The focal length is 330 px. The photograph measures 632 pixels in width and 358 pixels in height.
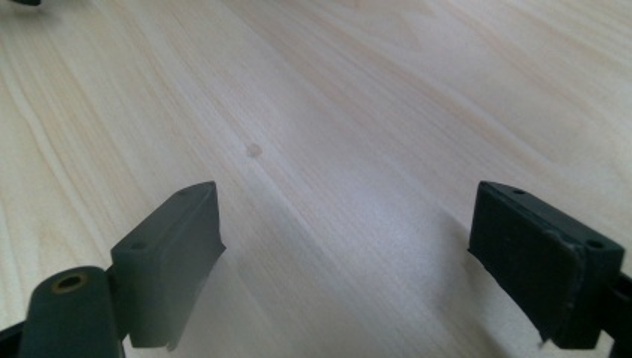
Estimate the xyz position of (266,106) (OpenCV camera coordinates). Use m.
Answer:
(-0.021, -0.030, 0.138)

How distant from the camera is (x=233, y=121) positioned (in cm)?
13.5

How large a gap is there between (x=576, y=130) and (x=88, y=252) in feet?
0.606

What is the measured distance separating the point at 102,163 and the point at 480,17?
0.593ft

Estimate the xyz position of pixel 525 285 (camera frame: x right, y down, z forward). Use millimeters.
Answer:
(47, 24, 72)

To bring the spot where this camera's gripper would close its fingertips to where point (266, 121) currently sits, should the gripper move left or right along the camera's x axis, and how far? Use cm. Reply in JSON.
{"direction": "left", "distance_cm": 2.9}

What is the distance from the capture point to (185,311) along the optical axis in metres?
0.073

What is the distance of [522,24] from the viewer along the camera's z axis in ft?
0.487

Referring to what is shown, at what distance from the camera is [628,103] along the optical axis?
0.126m

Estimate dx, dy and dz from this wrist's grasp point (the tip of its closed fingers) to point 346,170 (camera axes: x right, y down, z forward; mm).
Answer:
(3, -9, 9)

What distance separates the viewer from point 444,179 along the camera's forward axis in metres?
0.117

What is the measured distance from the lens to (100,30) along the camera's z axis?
0.168 meters

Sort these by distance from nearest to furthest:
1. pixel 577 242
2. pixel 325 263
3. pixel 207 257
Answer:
pixel 577 242, pixel 207 257, pixel 325 263

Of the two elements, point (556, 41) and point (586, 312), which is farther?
point (556, 41)

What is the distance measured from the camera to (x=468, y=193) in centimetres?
11.4

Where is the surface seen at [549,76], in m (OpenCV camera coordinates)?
(0.098, -0.042, 0.134)

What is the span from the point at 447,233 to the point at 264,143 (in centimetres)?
7.5

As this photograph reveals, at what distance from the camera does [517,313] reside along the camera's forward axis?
9.6cm

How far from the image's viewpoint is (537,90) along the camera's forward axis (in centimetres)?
13.2

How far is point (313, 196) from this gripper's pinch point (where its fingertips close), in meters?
0.011

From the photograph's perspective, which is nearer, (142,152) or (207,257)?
(207,257)

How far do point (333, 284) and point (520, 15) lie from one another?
0.151m

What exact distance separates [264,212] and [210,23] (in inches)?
4.29

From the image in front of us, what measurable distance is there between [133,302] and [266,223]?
55mm

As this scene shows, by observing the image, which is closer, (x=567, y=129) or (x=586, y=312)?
(x=586, y=312)

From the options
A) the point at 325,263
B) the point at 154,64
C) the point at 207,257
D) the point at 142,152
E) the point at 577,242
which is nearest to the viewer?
the point at 577,242

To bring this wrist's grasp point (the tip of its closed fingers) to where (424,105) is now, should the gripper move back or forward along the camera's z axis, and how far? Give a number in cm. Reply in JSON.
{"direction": "forward", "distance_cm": 2.0}
